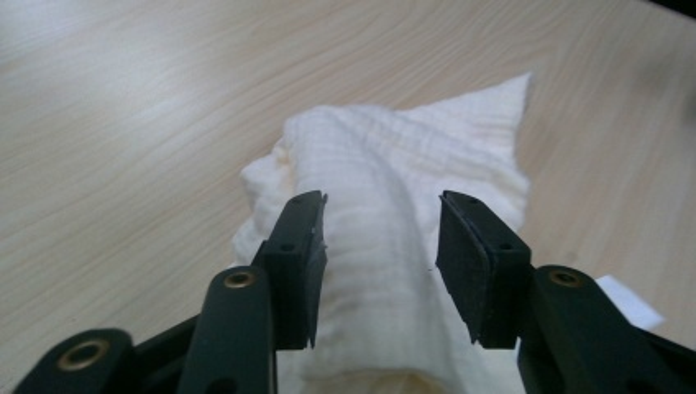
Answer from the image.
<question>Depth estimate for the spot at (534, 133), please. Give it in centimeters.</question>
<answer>About 24.9 cm.</answer>
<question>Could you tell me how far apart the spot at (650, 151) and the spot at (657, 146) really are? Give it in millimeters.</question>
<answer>About 10 mm.</answer>
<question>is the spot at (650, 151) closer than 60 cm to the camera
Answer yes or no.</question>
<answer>Yes.</answer>
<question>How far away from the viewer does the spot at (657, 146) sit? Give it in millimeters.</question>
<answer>About 257 mm.</answer>
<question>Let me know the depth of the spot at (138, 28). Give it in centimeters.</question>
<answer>About 26.6 cm.</answer>
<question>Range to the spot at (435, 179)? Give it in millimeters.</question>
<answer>About 210 mm.</answer>
